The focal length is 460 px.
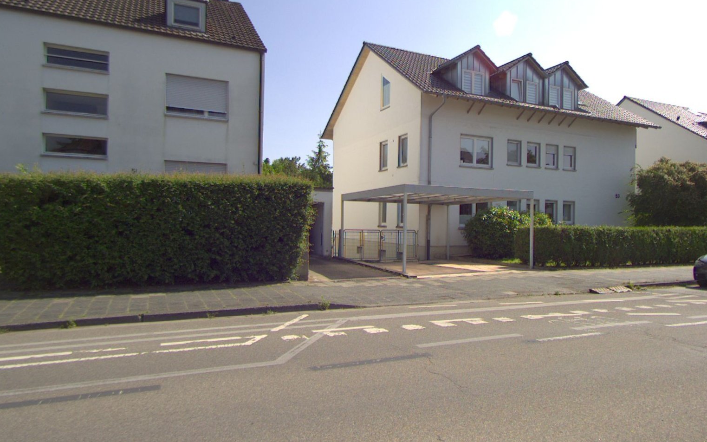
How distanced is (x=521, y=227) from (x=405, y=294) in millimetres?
8625

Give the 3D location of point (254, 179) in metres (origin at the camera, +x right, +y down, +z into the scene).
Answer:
(-2.27, -0.92, 10.51)

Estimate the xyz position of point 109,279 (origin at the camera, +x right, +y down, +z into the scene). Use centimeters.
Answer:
(-499, 115, 944)

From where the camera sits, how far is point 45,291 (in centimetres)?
851

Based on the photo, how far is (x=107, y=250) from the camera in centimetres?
945

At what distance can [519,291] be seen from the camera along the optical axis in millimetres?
10382

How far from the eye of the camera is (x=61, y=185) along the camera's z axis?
9.03 metres

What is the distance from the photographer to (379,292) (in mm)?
9564

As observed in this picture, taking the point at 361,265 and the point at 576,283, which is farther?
the point at 361,265

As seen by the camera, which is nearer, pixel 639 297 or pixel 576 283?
pixel 639 297

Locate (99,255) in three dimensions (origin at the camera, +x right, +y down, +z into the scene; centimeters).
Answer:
(-518, 66, 941)

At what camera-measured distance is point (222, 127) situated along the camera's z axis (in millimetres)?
16610

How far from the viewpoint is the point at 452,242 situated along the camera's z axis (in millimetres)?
20853

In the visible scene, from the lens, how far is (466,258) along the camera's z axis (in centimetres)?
1774

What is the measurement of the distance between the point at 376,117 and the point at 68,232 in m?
16.9

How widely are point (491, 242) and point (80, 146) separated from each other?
54.4 ft

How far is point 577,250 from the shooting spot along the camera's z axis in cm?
1612

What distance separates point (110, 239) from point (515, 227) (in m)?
13.3

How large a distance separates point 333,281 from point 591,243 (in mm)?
10647

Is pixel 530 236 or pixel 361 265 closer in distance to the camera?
pixel 361 265

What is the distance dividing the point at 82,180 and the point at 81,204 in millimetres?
458

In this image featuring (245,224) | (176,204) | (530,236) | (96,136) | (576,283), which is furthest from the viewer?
(96,136)

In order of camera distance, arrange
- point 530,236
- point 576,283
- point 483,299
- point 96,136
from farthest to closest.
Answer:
1. point 96,136
2. point 530,236
3. point 576,283
4. point 483,299
